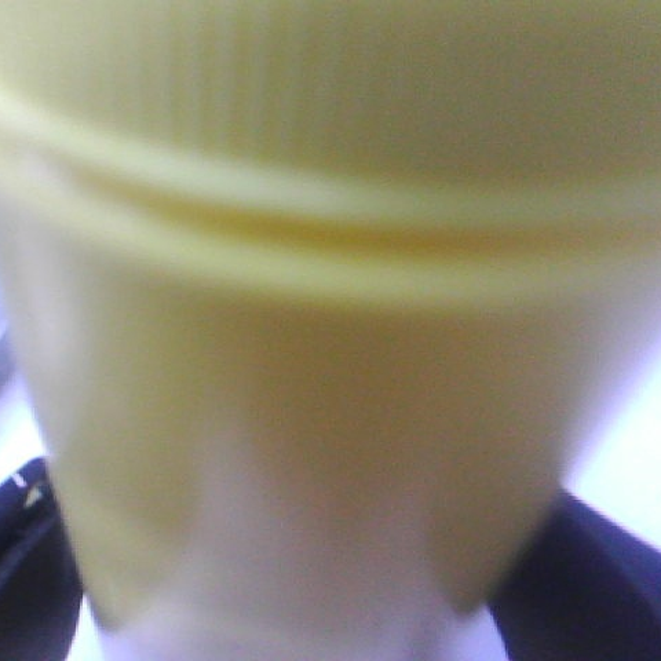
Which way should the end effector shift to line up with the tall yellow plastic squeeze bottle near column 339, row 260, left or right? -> Right
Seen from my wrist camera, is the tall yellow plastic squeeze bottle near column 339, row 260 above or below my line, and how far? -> Up by 4.2 cm
